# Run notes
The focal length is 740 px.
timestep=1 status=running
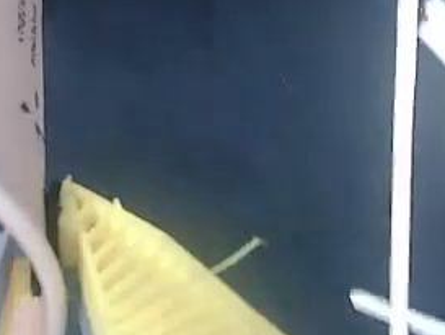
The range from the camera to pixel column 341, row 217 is 25.4 centimetres.
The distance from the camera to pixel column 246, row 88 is 23.4 centimetres.
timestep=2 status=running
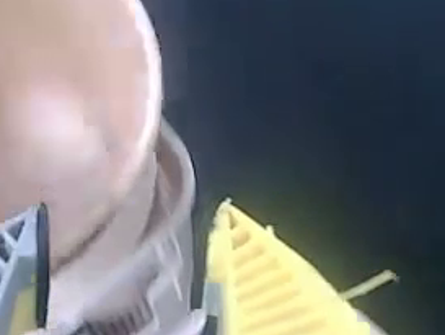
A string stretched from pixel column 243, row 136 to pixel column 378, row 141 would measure 6.4 centimetres.
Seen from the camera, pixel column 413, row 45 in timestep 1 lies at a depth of 23.1 centimetres.
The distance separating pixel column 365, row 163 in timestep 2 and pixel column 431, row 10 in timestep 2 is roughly 9.3 centimetres.
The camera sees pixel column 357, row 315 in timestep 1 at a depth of 26.9 centimetres.
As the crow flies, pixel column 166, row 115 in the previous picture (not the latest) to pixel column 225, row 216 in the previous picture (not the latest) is 4.0 centimetres.
